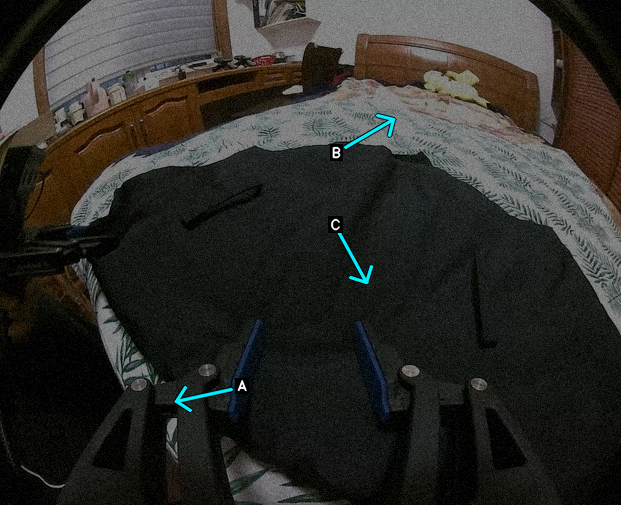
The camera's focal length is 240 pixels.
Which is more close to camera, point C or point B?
point C

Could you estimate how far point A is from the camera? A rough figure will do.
around 6cm

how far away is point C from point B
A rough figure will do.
around 68cm

